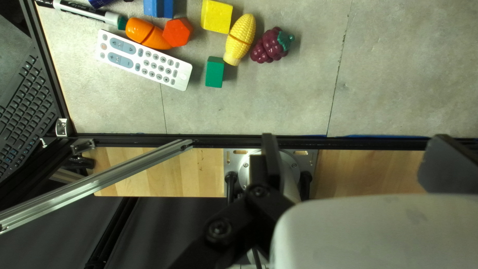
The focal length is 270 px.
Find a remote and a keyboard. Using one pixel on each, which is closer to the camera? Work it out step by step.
Remote: at (122, 52), depth ≈ 41.6 cm
Keyboard: at (25, 114), depth ≈ 63.1 cm
Comparison: 41.6 < 63.1
Closer to the camera: remote
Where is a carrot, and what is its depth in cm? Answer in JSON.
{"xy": [144, 33], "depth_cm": 39.5}
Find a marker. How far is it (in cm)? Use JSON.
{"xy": [82, 12], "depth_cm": 39.3}
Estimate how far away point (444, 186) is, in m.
0.131
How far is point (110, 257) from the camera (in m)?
0.928
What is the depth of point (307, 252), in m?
0.067
